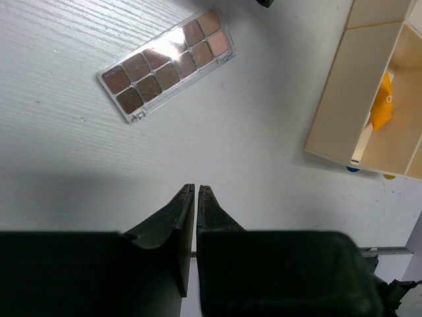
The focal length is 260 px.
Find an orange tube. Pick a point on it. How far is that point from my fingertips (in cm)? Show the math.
Where the fingertips would meet: pixel (196, 190), depth ≈ 14.9 cm
Orange tube: pixel (381, 102), depth ≈ 36.9 cm
Forward = object depth − fingertip depth = 36.9 − 14.9 = 22.0 cm
Right of the fingertips ≈ 25.8 cm
Down from the fingertips ≈ -10.1 cm
Distance = √(forward² + right² + down²) = √(22.0² + 25.8² + (-10.1)²) = 35.4 cm
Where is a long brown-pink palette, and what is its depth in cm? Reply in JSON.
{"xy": [166, 64], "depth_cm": 23.9}
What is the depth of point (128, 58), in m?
0.22
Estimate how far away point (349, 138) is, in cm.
30.7
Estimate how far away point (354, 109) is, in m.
0.31
